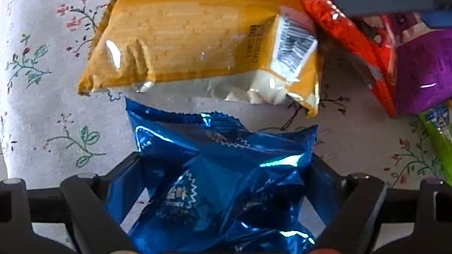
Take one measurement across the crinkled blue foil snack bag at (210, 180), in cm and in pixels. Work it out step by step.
True size ≈ 5.8 cm
Endpoints: (151, 180), (304, 180)
Size in the image = 304 - 151 = 153 px
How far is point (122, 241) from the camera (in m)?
0.065
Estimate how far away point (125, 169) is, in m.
0.115
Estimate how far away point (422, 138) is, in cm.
17.7
